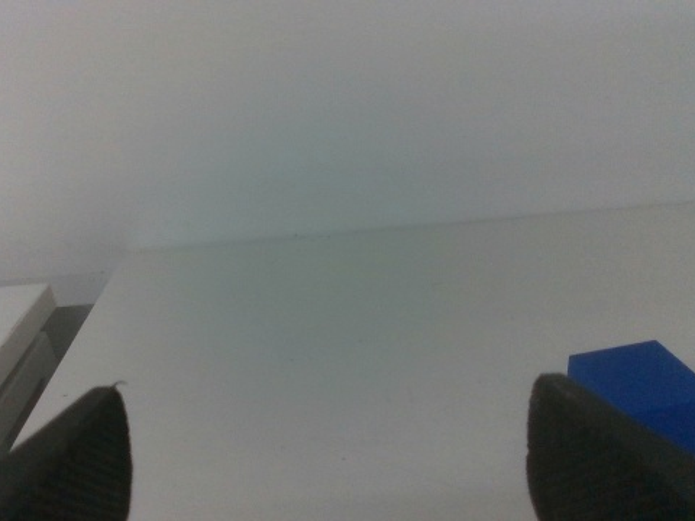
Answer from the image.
Prompt: checking depth order, point 287,423 or point 351,278 nearer the camera?
Response: Point 287,423.

Prompt: Could you estimate how far point 520,264 is from the camera (centimetres)?
Response: ~56.7cm.

Prompt: Tell me the distance from the viewpoint to point 173,146. (Unit: centimetres)
Response: ~59.9cm.

Prompt: What's the length of the vector from point 624,77 to point 520,264 (centimetres)?
Response: ~19.4cm.

Prompt: the camera and point 624,77 more than 20cm apart?
Response: Yes.

